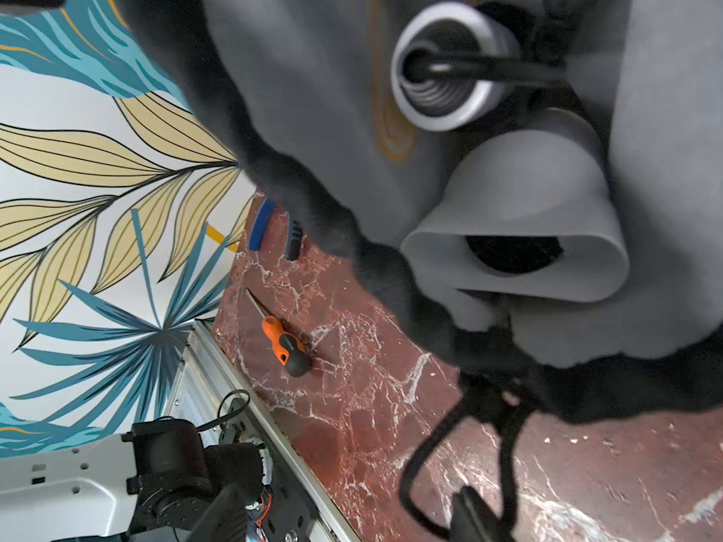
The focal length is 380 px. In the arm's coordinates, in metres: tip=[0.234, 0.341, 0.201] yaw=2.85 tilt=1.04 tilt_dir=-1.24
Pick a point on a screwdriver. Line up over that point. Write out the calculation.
Screwdriver: at (289, 350)
Spot straight below the gripper: (576, 458)
Offset right in the image ≈ -0.256 m
Offset up in the image ≈ 0.086 m
Image right, in the arm's axes = (cos(yaw), sin(yaw)) = (cos(2.85), sin(2.85)) = (-0.958, 0.287)
Image up, in the arm's axes = (-sin(yaw), cos(yaw)) = (-0.287, -0.958)
Move = offset right × image right + offset up × image up = -0.256 × (-0.958, 0.287) + 0.086 × (-0.287, -0.958) = (0.221, -0.156) m
Target = tip + move = (0.234, 0.341) + (0.221, -0.156) = (0.455, 0.185) m
Distance to move = √(0.221² + (-0.156)²) = 0.271 m
Lined up before moving (within 0.02 m)? 0.271 ≥ 0.02, so no
